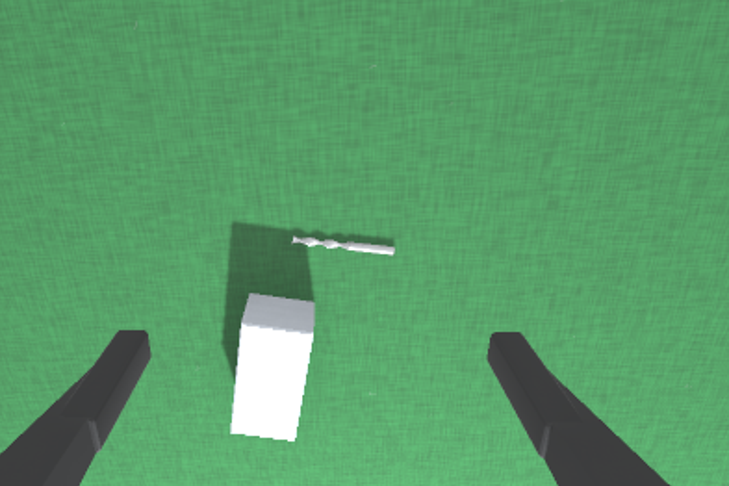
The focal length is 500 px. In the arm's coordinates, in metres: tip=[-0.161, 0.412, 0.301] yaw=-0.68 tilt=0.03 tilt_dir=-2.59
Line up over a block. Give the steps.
Block: at (271, 366)
Where the gripper would land: (320, 163)
Error right in the image ≈ -0.036 m
Error up in the image ≈ -0.143 m
Image right, in the arm's axes = (cos(yaw), sin(yaw)) = (cos(-0.68), sin(-0.68)) = (0.778, -0.629)
Image up, in the arm's axes = (-sin(yaw), cos(yaw)) = (0.629, 0.778)
Move = error right * image right + error up * image up = -0.036 * (0.778, -0.629) + (-0.143) * (0.629, 0.778) = (-0.118, -0.089) m
New position = tip + move = (-0.161, 0.412) + (-0.118, -0.089) = (-0.279, 0.323) m
Distance to move = sqrt((-0.118)^2 + (-0.089)^2) = 0.148 m
Already lined up (within 0.02 m)? 0.148 >= 0.02, so no
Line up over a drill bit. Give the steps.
Drill bit: at (347, 245)
Where the gripper would land: (320, 163)
Error right in the image ≈ 0.021 m
Error up in the image ≈ -0.063 m
Image right, in the arm's axes = (cos(yaw), sin(yaw)) = (cos(-0.68), sin(-0.68)) = (0.778, -0.629)
Image up, in the arm's axes = (-sin(yaw), cos(yaw)) = (0.629, 0.778)
Move = error right * image right + error up * image up = 0.021 * (0.778, -0.629) + (-0.063) * (0.629, 0.778) = (-0.023, -0.062) m
New position = tip + move = (-0.161, 0.412) + (-0.023, -0.062) = (-0.184, 0.350) m
Distance to move = sqrt((-0.023)^2 + (-0.062)^2) = 0.066 m
Already lined up (within 0.02 m)? 0.066 >= 0.02, so no
